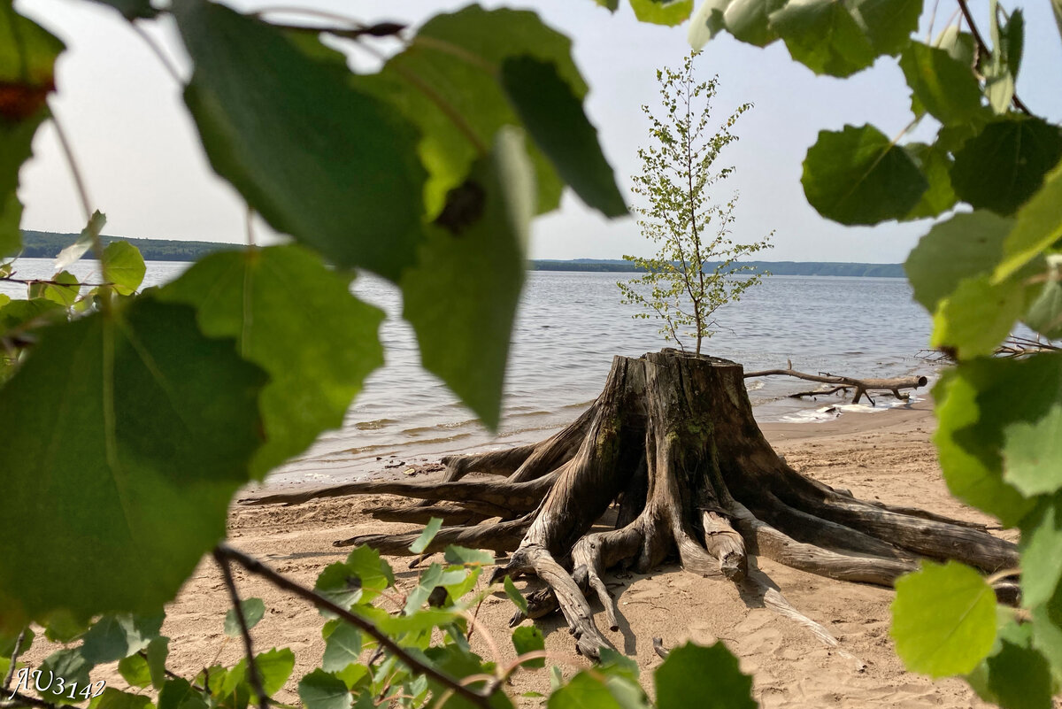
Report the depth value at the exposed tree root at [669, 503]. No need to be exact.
Close to 117in.
